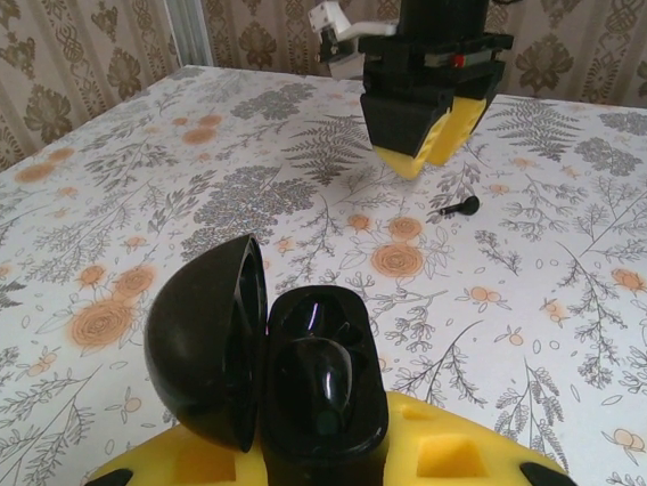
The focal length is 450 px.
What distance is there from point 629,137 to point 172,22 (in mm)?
657

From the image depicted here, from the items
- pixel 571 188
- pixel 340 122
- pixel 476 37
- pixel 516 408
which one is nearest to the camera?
pixel 516 408

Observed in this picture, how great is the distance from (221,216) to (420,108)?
0.200m

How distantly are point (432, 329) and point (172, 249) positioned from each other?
0.712ft

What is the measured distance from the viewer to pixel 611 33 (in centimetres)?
53.7

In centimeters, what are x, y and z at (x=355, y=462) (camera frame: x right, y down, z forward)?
(0.4, 3.0, 6.0)

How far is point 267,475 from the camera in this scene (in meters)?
0.064

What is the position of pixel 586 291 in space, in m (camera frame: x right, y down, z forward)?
(0.183, 0.034, 0.308)

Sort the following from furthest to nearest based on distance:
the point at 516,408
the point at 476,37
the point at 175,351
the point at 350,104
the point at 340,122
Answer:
the point at 350,104, the point at 340,122, the point at 476,37, the point at 516,408, the point at 175,351

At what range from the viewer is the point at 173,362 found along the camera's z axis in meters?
0.060

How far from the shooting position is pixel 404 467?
0.198 ft

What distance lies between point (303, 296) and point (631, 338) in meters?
0.271

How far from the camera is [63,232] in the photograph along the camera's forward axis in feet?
1.290

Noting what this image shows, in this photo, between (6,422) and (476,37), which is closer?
(6,422)

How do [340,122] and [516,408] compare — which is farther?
[340,122]

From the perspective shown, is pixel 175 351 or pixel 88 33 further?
pixel 88 33

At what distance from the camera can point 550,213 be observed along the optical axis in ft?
1.237

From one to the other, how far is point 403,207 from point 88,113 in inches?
18.19

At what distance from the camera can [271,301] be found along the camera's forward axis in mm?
317

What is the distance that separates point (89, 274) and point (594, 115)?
547mm

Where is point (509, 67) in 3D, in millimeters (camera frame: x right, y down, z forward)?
(250, -235, 601)

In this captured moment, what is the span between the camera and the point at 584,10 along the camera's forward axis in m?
0.533

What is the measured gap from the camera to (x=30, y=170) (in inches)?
19.08
